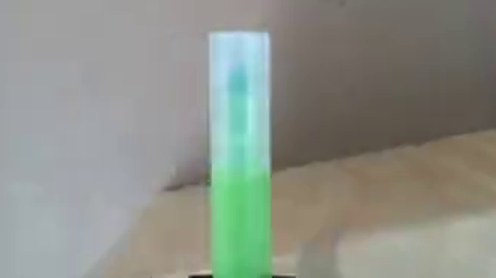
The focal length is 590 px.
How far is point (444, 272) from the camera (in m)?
0.236
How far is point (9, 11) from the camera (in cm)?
42.3
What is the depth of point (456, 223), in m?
0.237
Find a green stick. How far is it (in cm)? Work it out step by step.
Location: (238, 187)
Edges: (209, 250), (271, 250)
Size in the image = 271 - 209 = 62 px
Actual size ≈ 1.6 cm
Distance = focal length · actual size / size in the image = 590 · 1.6 / 62 = 15.2 cm
